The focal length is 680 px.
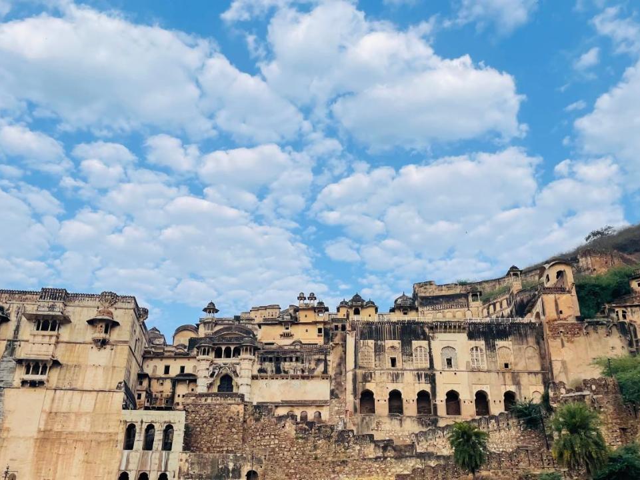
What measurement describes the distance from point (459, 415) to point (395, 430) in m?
5.31

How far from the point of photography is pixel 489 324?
52603 millimetres

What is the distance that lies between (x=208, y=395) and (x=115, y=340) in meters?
9.32

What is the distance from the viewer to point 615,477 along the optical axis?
100ft

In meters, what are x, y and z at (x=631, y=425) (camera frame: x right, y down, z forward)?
(15.87, 9.42, 34.65)

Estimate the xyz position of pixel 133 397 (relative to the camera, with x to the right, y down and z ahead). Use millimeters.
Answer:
(-13820, 11698, 49835)

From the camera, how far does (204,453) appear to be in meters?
41.6

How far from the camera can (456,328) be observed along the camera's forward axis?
52152 mm

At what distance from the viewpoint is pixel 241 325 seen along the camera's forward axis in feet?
187

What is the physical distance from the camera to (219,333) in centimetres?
5219

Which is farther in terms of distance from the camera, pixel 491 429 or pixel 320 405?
pixel 320 405

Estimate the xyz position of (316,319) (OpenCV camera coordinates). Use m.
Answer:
(-0.33, 7.16, 60.66)

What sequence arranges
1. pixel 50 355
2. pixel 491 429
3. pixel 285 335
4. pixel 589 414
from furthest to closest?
pixel 285 335 > pixel 50 355 > pixel 491 429 > pixel 589 414

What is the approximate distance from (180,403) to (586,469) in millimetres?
30784

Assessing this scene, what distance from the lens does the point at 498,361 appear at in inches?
2010

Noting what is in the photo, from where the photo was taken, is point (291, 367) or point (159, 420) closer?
point (159, 420)

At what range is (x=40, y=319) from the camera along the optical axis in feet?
161

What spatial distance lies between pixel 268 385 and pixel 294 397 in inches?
82.7

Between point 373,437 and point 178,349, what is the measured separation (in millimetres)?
21783

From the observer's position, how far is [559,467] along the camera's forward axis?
34.4m

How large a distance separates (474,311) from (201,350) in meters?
31.0

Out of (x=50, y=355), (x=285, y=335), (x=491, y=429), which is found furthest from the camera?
(x=285, y=335)

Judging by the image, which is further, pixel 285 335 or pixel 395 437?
pixel 285 335
